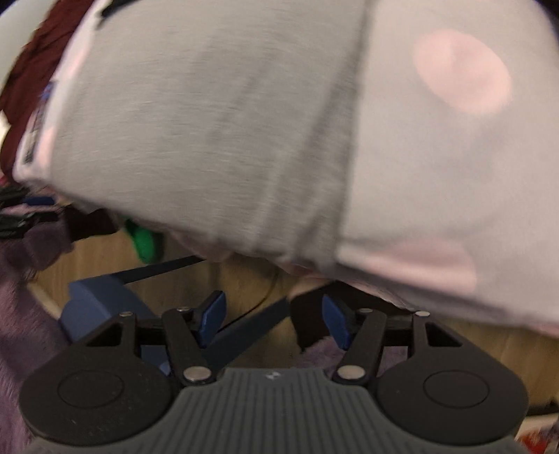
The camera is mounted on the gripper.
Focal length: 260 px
the depth at the spot at pixel column 378, row 326? Tell me briefly. Answer: 3 in.
the depth at the spot at pixel column 437, row 262? Tell me briefly. Answer: 5 in.
the depth at the spot at pixel column 485, row 205? Tell me briefly. Answer: 5 in.
the depth at the spot at pixel column 479, row 317? Tell me briefly. Answer: 5 in.
the depth at the spot at pixel column 310, row 142? Tell me briefly. Answer: 6 in.
the depth at the spot at pixel column 388, row 26? Tell me briefly. Answer: 6 in.
What depth would a depth sensor at the camera report for the spot at pixel column 143, row 139? Tell me briefly. Answer: Roughly 7 in from the viewpoint.
